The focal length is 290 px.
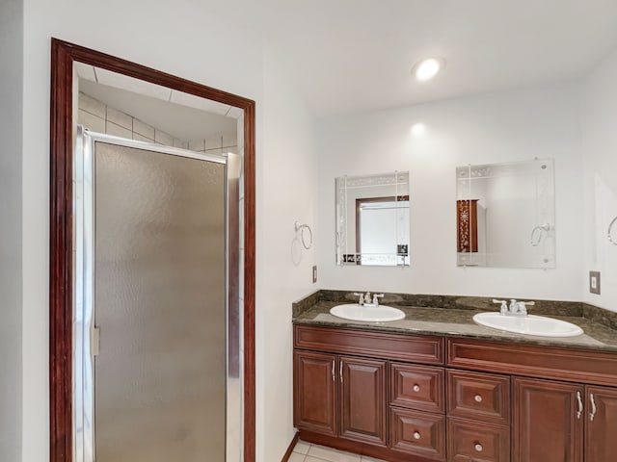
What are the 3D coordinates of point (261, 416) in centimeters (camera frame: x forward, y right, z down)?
(158, -26, 102)

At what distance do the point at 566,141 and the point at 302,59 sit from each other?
1.91 m

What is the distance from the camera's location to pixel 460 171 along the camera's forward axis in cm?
223

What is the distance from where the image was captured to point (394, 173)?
7.86 ft

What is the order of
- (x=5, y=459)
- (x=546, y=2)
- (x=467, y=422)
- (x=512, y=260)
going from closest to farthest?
(x=5, y=459)
(x=546, y=2)
(x=467, y=422)
(x=512, y=260)

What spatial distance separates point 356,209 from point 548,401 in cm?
169

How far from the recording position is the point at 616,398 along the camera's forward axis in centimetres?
144

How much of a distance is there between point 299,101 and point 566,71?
1779 millimetres

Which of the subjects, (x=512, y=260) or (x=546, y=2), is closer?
(x=546, y=2)

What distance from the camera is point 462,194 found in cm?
222

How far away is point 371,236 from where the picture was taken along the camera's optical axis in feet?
7.98

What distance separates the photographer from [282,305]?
185 cm

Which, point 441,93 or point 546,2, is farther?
point 441,93

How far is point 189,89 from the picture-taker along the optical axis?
4.36ft

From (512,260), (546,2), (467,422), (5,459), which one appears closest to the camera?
(5,459)

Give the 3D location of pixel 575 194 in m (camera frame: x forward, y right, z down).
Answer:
(2.00, 1.85, -0.25)

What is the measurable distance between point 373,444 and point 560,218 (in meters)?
2.00

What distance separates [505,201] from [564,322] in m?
0.87

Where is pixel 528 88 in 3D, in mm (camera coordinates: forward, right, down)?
(2080, 1594, -1036)

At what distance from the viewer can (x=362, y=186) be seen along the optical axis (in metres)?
2.48

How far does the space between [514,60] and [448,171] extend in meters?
0.78

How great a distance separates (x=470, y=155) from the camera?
2211 mm

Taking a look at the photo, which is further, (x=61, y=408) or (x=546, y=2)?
(x=546, y=2)
